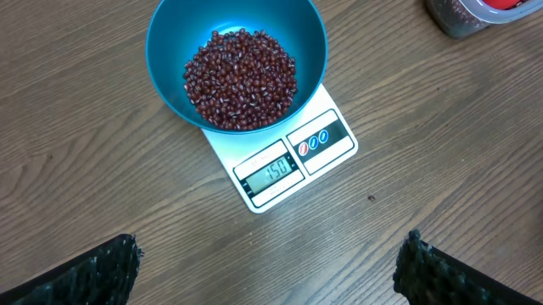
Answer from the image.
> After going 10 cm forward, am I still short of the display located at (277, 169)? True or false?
True.
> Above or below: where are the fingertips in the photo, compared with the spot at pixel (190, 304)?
In the photo, the fingertips are above the spot at pixel (190, 304).
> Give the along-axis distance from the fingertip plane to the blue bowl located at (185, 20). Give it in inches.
The blue bowl located at (185, 20): 9.8 in.
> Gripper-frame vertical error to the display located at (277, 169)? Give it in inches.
Shift 3.4 in down.
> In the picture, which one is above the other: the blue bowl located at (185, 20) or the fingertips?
In the picture, the blue bowl located at (185, 20) is above the fingertips.
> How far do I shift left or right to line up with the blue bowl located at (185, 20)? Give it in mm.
From here, 92 mm left.
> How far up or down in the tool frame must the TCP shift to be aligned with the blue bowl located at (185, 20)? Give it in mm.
It's 71 mm up in the gripper's frame.
